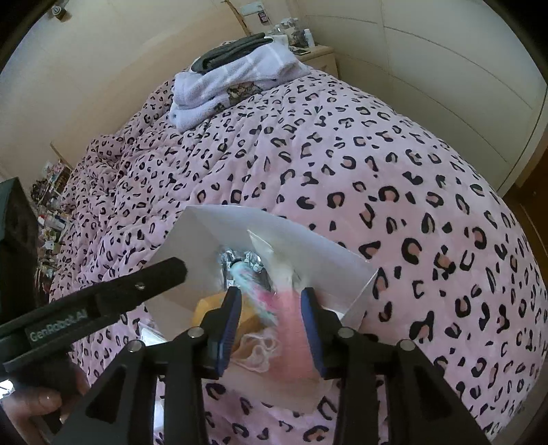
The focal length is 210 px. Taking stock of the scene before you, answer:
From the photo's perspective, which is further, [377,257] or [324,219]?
[324,219]

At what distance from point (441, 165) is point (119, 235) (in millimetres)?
765

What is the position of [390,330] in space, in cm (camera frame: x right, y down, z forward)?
(16.1, 12.5, 22.7)

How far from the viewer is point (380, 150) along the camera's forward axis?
348mm

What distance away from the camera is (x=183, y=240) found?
0.704 ft

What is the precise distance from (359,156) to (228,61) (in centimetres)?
56.3

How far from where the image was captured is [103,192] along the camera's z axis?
661mm

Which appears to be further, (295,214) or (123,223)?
(123,223)

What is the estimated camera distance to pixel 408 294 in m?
0.234

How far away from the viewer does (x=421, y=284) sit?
0.757 feet

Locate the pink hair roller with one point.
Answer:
[291,318]

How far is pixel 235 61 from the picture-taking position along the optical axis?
0.521 meters

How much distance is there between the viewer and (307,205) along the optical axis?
35.0cm

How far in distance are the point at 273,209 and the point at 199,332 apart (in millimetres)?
316

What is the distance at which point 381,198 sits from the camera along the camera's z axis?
306 mm

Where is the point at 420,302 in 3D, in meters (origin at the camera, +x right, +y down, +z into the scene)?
(0.206, 0.090, 0.223)

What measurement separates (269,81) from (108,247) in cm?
73.3

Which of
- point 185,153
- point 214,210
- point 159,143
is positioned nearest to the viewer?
point 214,210
